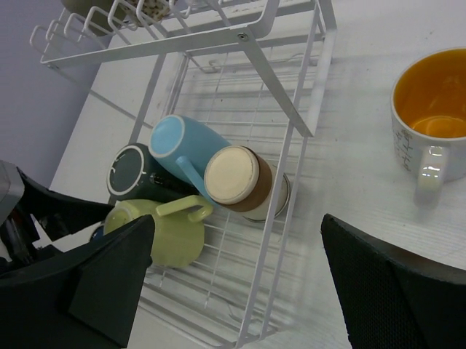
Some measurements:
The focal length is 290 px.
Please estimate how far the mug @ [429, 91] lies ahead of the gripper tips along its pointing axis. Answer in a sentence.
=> The approach depth from the fingertips to the mug @ [429, 91] is about 6.3 inches.
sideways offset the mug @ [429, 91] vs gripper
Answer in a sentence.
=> The side-to-side move that centers the gripper on the mug @ [429, 91] is 7.4 inches to the right.
